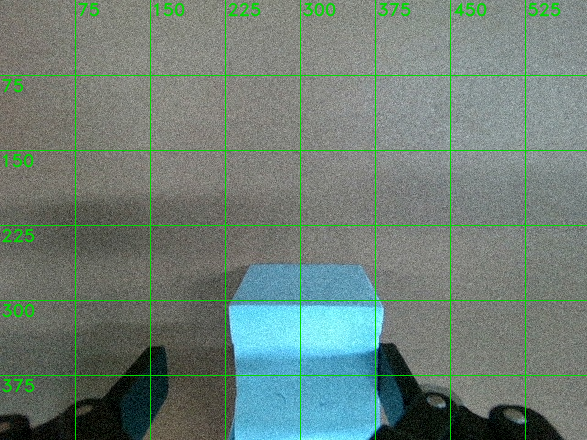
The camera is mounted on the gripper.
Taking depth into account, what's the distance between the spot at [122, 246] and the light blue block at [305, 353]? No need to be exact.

approximately 12 centimetres

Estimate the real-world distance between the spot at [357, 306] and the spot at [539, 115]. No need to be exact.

approximately 14 centimetres

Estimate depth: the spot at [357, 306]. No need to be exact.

approximately 14 centimetres

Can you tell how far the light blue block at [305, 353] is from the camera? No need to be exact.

approximately 14 centimetres

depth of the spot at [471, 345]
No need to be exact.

approximately 20 centimetres

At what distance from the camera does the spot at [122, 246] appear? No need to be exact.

approximately 20 centimetres

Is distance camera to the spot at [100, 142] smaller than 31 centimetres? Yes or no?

yes

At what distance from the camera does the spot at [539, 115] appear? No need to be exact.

approximately 18 centimetres

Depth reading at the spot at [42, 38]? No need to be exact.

approximately 18 centimetres

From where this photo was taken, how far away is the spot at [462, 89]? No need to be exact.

approximately 18 centimetres

